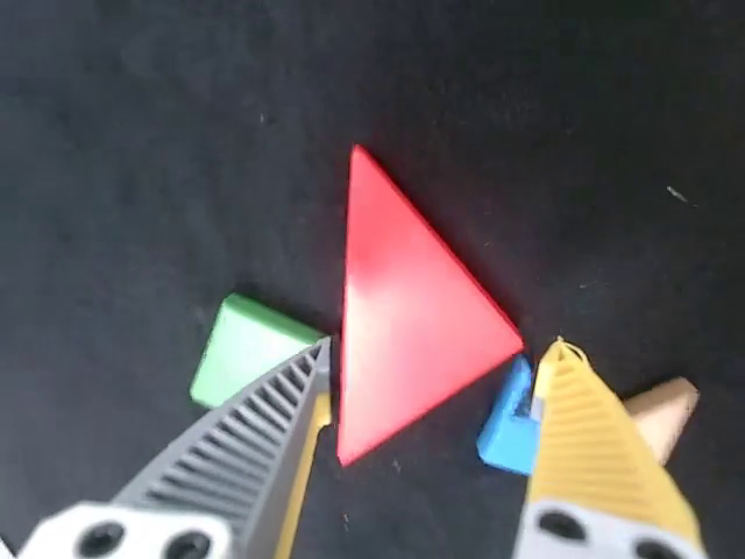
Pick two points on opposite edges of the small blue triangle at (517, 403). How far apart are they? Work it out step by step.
Physical size ~ 3.4 cm
Endpoints: (501, 468), (528, 361)
Apparent size = sqrt((528 - 501)**2 + (468 - 361)**2) = 110 px
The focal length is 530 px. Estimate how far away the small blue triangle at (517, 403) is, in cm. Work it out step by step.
Depth = focal length * physical size / apparent size = 530 * 3.4 / 110 = 16.4 cm
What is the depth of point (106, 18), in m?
0.128
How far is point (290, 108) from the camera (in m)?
0.131
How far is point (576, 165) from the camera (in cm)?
13.1
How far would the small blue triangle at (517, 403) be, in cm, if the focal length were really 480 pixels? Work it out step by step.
Depth = focal length * physical size / apparent size = 480 * 3.4 / 110 = 14.8 cm
